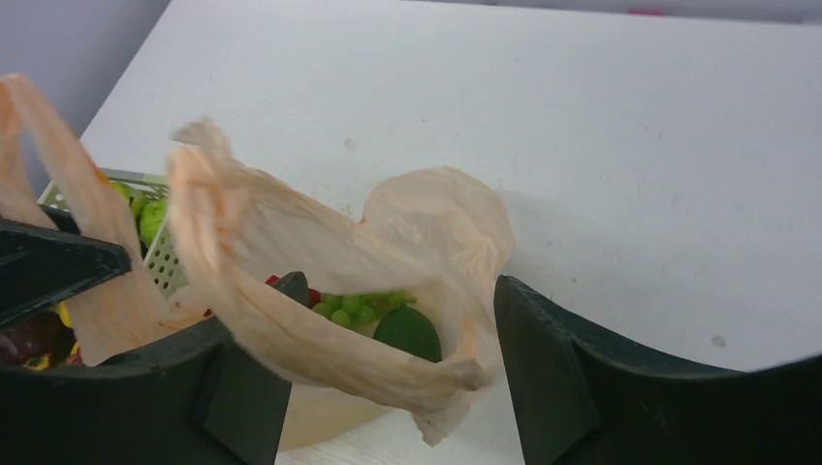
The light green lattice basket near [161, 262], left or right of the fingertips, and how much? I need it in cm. 27.8 to the left
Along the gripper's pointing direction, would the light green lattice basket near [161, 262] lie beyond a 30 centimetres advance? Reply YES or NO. NO
